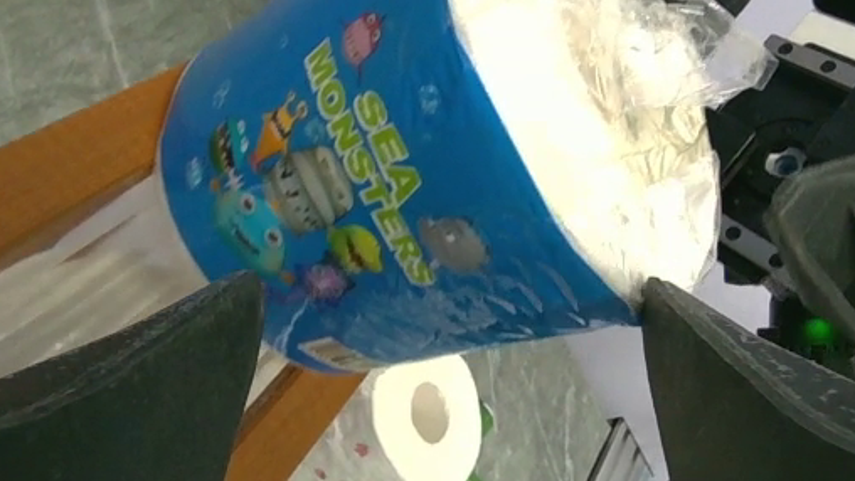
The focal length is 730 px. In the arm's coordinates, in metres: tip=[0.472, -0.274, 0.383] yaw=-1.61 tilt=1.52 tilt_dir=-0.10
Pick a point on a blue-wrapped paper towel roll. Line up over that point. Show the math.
Blue-wrapped paper towel roll: at (436, 155)
Spot straight below the gripper: (448, 291)
Gap right in the picture ≈ -0.023 m
Gap up in the picture ≈ 0.011 m
Picture right, in the arm's axes = (cos(yaw), sin(yaw)) = (cos(-1.61), sin(-1.61)) = (-0.039, -0.999)
Picture up, in the arm's axes = (-sin(yaw), cos(yaw)) = (0.999, -0.039)
Move = gap right × picture right + gap up × picture up = -0.023 × (-0.039, -0.999) + 0.011 × (0.999, -0.039) = (0.012, 0.023) m
Goal = tip + move = (0.472, -0.274) + (0.012, 0.023) = (0.484, -0.251) m
Length of the move = √(0.012² + 0.023²) = 0.026 m
Already lined up (within 0.02 m)? 0.026 ≥ 0.02, so no
